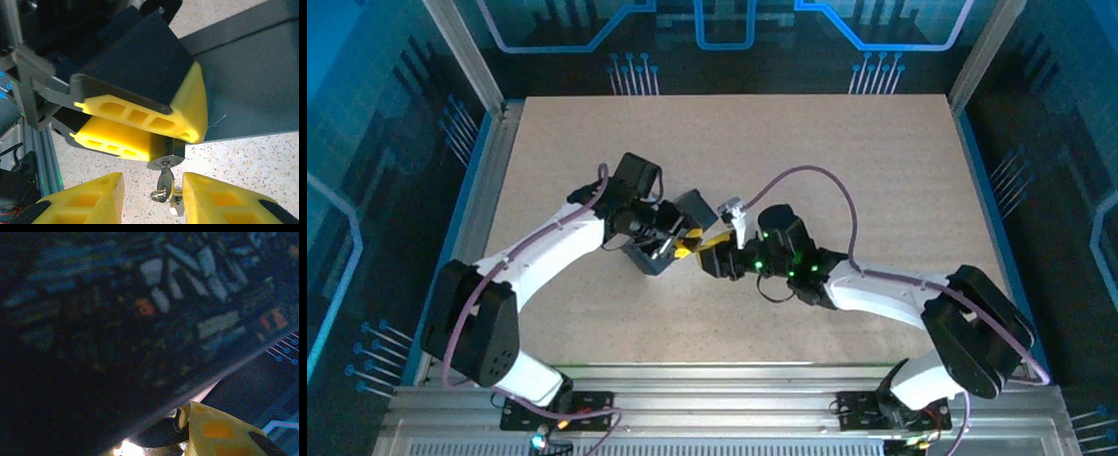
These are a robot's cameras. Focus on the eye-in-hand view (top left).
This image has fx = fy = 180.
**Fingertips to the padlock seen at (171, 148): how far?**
about 1.9cm

